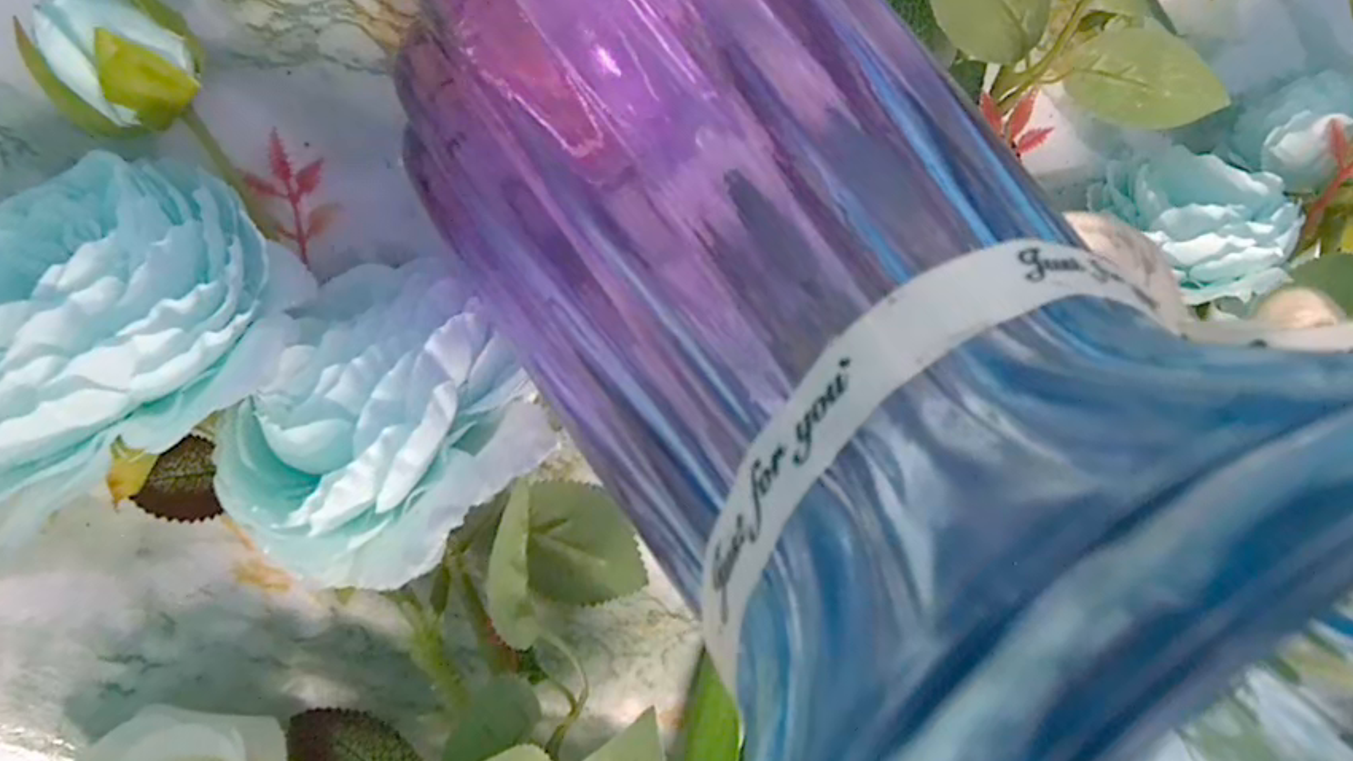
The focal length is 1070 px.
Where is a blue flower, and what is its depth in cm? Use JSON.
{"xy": [109, 306], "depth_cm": 19.2}
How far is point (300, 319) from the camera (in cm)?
22.1
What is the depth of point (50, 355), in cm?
18.7
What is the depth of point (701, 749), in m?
0.28
